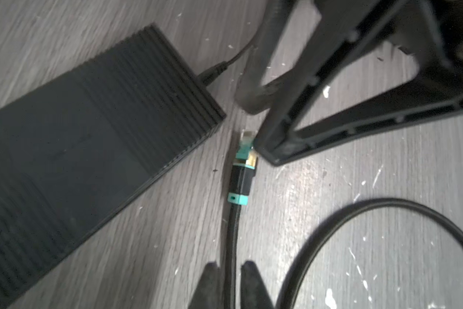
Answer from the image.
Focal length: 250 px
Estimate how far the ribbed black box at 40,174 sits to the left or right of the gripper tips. 8.2cm left.
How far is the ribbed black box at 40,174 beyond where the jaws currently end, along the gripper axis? 2.9cm.
